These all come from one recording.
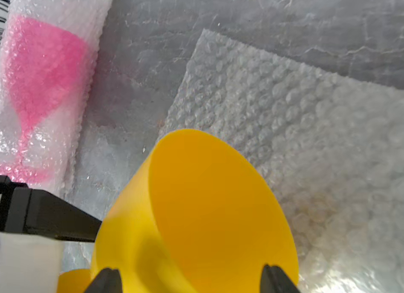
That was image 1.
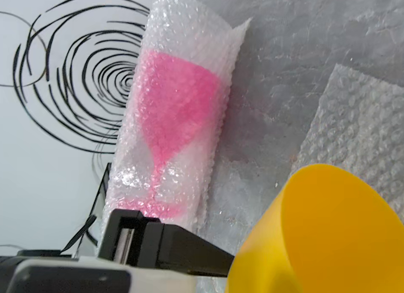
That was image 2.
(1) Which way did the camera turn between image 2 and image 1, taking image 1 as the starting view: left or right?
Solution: left
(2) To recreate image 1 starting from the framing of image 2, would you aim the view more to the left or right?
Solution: right
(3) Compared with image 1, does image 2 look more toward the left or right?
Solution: left
